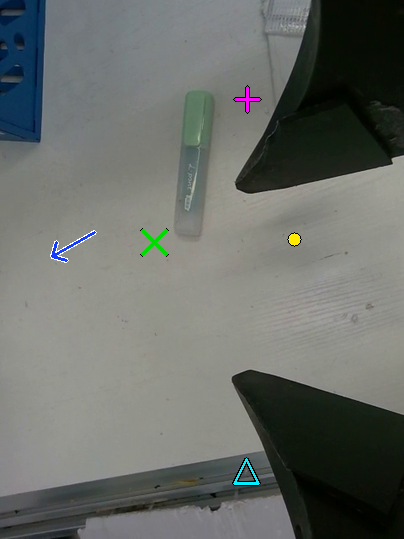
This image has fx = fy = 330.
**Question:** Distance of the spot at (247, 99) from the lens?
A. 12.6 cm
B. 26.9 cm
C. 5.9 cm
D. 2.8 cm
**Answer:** B

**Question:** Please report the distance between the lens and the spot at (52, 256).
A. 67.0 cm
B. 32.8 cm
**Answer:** B

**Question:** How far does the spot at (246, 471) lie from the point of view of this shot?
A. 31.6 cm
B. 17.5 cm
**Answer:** A

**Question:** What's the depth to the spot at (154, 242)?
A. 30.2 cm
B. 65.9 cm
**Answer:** A

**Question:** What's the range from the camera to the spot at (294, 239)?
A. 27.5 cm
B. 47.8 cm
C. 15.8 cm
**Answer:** A

